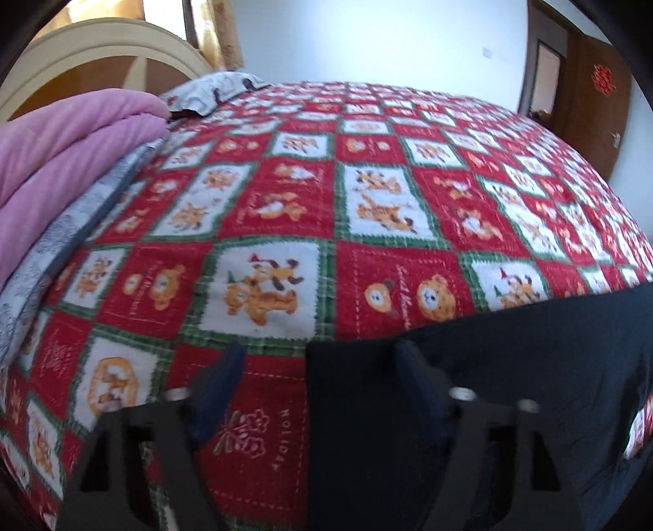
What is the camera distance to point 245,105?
1.816ft

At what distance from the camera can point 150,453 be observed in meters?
0.087

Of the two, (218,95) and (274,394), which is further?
(218,95)

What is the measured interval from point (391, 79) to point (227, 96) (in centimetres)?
154.0

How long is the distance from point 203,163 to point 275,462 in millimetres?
351

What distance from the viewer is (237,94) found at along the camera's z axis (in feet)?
2.218

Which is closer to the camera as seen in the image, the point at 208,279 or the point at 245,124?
the point at 208,279

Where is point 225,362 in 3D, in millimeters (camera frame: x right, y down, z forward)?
(-35, 32, 86)

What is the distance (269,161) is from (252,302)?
0.685 feet

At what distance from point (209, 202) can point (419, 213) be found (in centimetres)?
20.5

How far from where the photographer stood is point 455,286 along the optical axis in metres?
0.154

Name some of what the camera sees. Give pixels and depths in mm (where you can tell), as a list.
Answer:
- pillow (212,90): 546 mm
- folded pink quilt (69,155)

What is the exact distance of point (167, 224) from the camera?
0.212 metres

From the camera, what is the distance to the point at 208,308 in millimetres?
148

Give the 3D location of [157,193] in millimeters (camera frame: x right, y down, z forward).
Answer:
(-209, -110, 263)

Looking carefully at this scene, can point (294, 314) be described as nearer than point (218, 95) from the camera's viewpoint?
Yes

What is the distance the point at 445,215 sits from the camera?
20.8 cm

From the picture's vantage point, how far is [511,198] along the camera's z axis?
24.0 centimetres
